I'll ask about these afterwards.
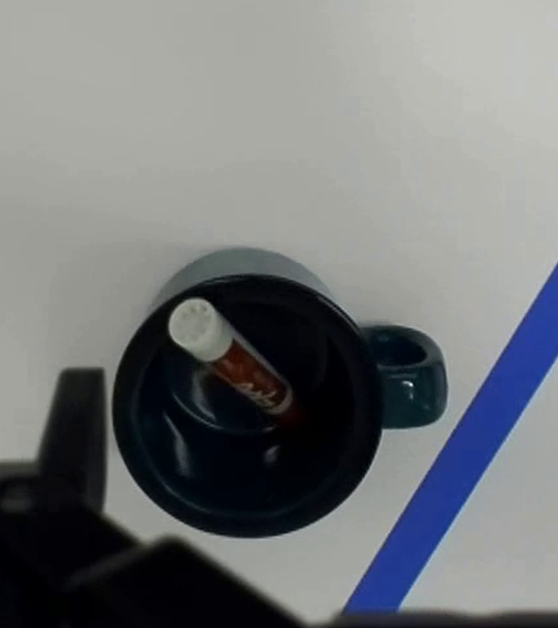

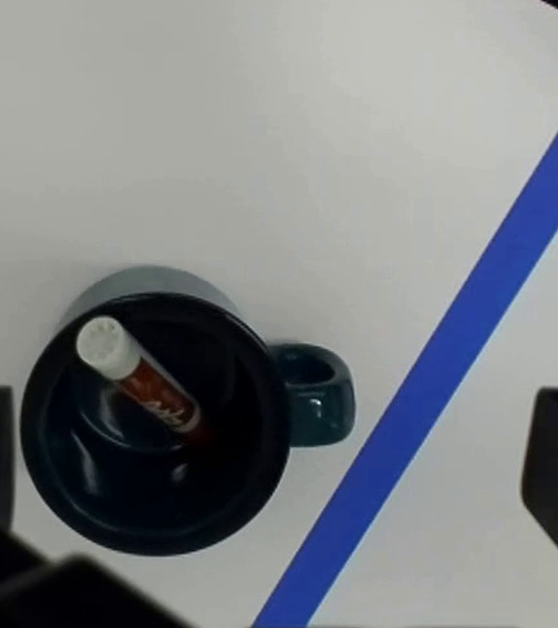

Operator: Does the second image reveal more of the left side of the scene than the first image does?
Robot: no
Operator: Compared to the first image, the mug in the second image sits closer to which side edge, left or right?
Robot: left
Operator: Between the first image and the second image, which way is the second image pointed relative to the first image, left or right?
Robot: right
